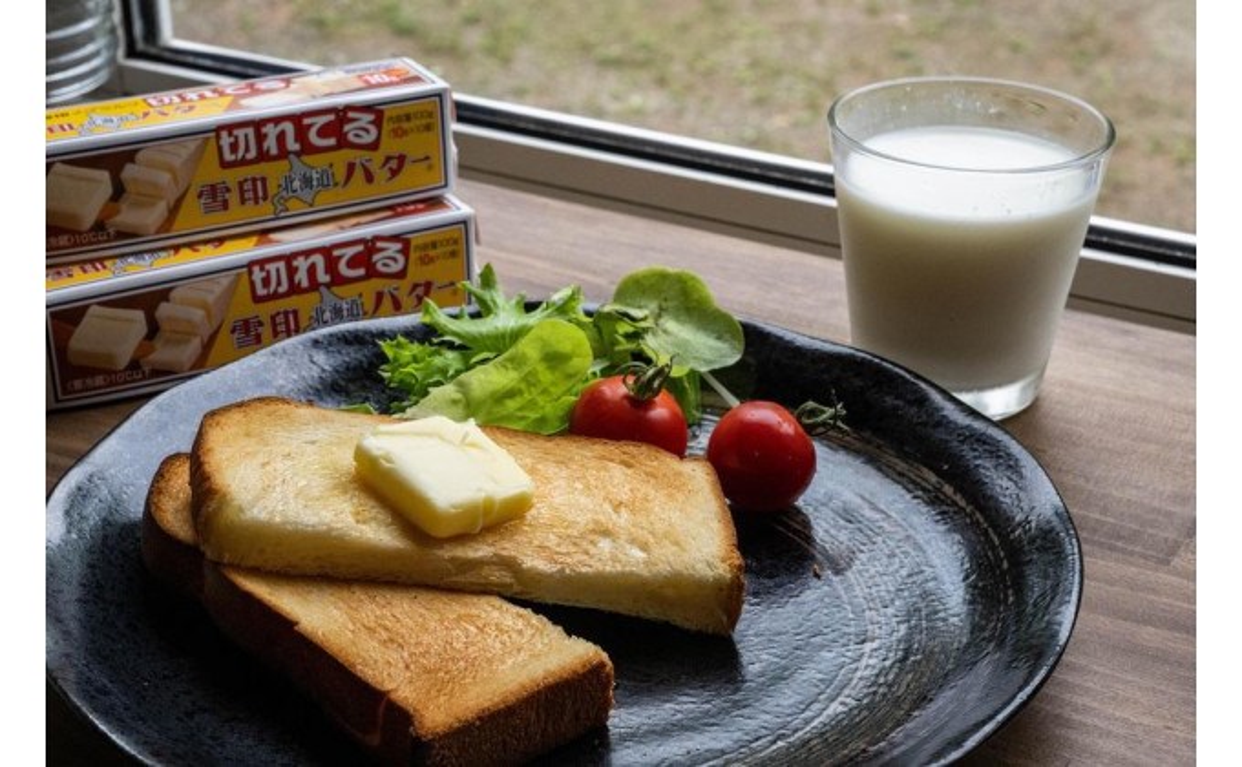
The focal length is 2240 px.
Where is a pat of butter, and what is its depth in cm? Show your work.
Location: (442, 475)
Edge pixels: (355, 448), (530, 503)
Apparent size = √((530 - 355)² + (503 - 448)²) = 183 px
Physical size ≈ 3.9 cm
Depth = focal length · physical size / apparent size = 2240 · 3.9 / 183 = 47.7 cm
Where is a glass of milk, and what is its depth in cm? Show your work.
Location: (963, 227)
Edge pixels: (959, 77), (967, 402)
Apparent size = √((967 - 959)² + (402 - 77)²) = 325 px
Physical size ≈ 8.0 cm
Depth = focal length · physical size / apparent size = 2240 · 8.0 / 325 = 55.1 cm
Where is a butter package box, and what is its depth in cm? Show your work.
Location: (247, 294)
Edge pixels: (50, 346), (473, 236)
Apparent size = √((473 - 50)² + (346 - 236)²) = 437 px
Physical size ≈ 11.1 cm
Depth = focal length · physical size / apparent size = 2240 · 11.1 / 437 = 56.9 cm
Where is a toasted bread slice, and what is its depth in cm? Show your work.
Location: (537, 557)
Edge pixels: (192, 481), (740, 557)
Apparent size = √((740 - 192)² + (557 - 481)²) = 553 px
Physical size ≈ 11.7 cm
Depth = focal length · physical size / apparent size = 2240 · 11.7 / 553 = 47.4 cm
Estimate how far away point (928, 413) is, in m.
0.533
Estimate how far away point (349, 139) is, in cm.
57.3
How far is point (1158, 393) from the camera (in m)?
0.582
